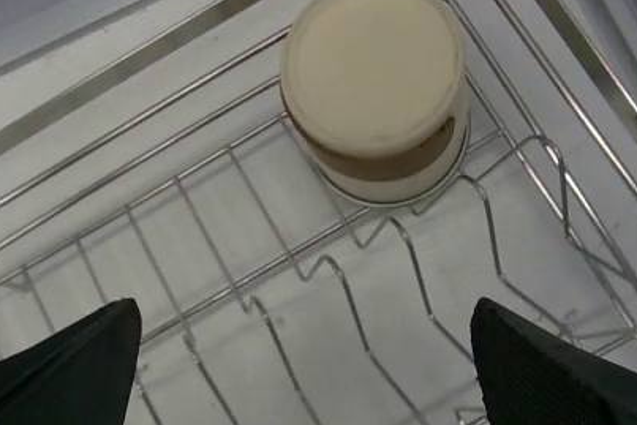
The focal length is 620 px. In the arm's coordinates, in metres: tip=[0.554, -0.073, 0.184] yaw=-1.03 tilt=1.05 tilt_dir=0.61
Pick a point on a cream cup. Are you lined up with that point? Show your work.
Cream cup: at (373, 89)
Going straight down, the gripper lands at: (342, 313)
Offset right in the image ≈ 0.018 m
Offset up in the image ≈ 0.073 m
Image right, in the arm's axes = (cos(yaw), sin(yaw)) = (cos(-1.03), sin(-1.03)) = (0.515, -0.857)
Image up, in the arm's axes = (-sin(yaw), cos(yaw)) = (0.857, 0.515)
Move = offset right × image right + offset up × image up = 0.018 × (0.515, -0.857) + 0.073 × (0.857, 0.515) = (0.072, 0.022) m
Goal = tip + move = (0.554, -0.073) + (0.072, 0.022) = (0.626, -0.051) m
Length of the move = √(0.072² + 0.022²) = 0.075 m
Lined up (within 0.02 m)? 0.075 ≥ 0.02, so no
